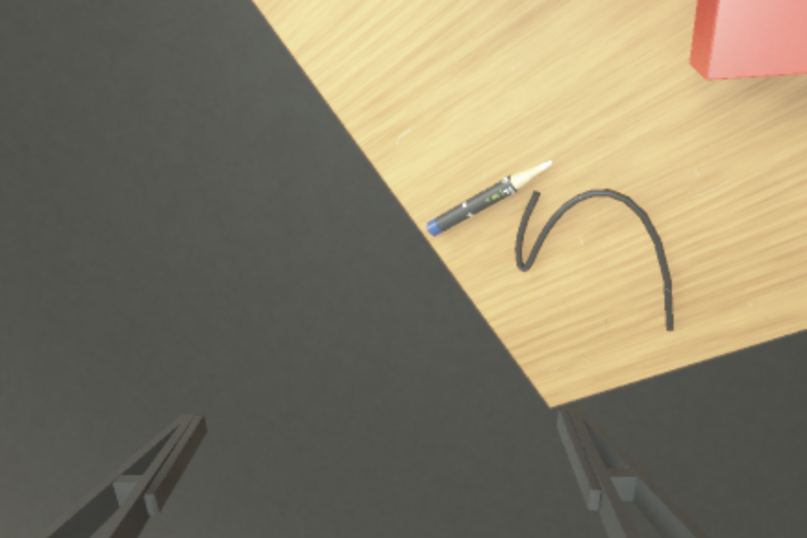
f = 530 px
**I'm teleoperating. How do I nudge the gripper in its own frame to get to the surface at [676, 39]?**
right by 15.2 cm; up by 8.3 cm; forward by 23.7 cm

**I'm teleoperating. How do I nudge the gripper in its own frame to get to the surface at [448, 161]?**
right by 2.7 cm; up by 0.7 cm; forward by 28.2 cm

**I'm teleoperating. How do I nudge the gripper in its own frame to get to the surface at [737, 6]?**
right by 15.5 cm; up by 9.5 cm; forward by 18.6 cm

